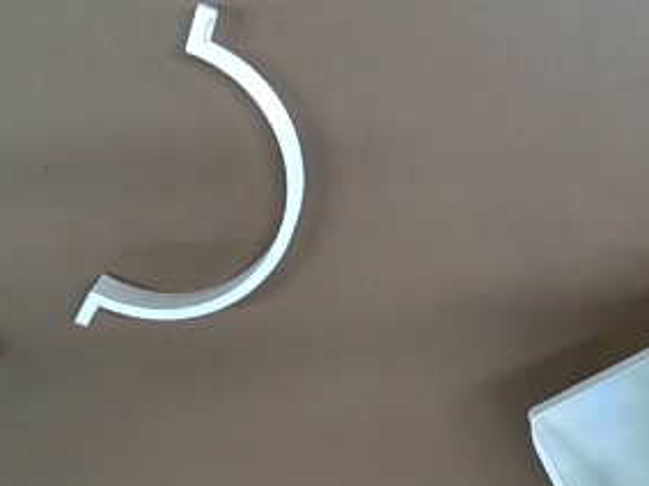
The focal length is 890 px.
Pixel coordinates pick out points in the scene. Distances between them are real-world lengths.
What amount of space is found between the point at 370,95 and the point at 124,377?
228mm

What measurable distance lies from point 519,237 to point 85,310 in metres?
0.257

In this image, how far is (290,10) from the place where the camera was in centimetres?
49.2

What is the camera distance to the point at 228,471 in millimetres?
566

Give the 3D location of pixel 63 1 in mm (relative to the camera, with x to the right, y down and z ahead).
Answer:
(-139, -128, 498)

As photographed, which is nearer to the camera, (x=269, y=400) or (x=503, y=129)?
(x=503, y=129)

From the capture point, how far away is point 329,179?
0.514 metres

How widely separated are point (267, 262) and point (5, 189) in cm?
15.6

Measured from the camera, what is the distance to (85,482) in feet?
1.883

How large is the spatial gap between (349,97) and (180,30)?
9.8cm

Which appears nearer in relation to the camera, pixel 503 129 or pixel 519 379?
pixel 503 129

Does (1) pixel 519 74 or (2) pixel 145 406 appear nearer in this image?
(1) pixel 519 74

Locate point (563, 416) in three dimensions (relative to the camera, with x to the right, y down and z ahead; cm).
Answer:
(12.3, 8.9, 44.6)

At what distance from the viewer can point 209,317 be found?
0.540 metres

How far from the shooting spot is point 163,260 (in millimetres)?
532

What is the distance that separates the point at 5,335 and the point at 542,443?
0.326m

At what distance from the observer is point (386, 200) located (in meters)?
0.515

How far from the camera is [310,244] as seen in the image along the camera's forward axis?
1.719 feet

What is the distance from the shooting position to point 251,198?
0.519 meters

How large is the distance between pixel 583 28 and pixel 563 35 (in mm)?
12

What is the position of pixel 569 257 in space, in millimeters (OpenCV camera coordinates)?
(145, 9, 517)
